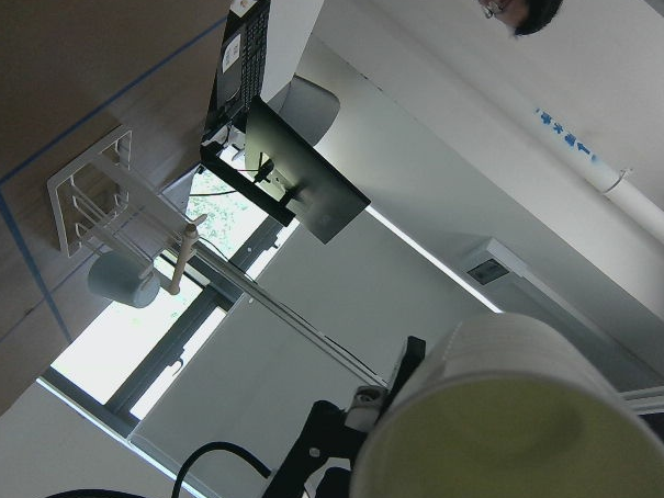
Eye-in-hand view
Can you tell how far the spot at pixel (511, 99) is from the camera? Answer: 238 centimeters
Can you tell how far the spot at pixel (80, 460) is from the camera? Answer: 208 centimeters
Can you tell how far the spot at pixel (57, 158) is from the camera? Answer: 61 centimeters
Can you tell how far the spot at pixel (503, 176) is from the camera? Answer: 238 centimeters
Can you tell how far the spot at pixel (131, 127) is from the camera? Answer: 73 centimeters
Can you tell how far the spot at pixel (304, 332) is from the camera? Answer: 142 centimeters
